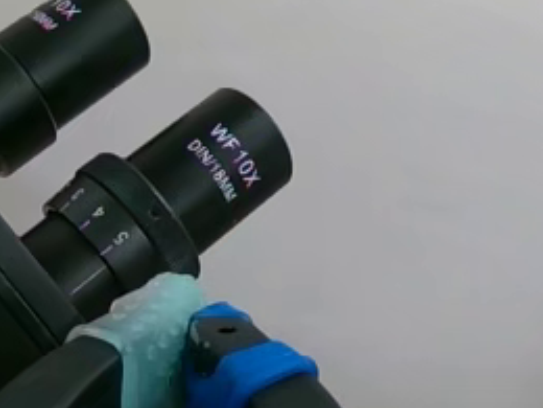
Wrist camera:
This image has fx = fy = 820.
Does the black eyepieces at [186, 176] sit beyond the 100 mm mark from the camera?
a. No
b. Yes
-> b
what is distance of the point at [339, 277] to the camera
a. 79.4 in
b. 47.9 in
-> b
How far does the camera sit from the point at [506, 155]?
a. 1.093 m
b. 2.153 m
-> a
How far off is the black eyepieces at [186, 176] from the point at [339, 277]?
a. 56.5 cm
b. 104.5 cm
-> b
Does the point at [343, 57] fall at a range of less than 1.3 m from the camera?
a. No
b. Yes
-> b
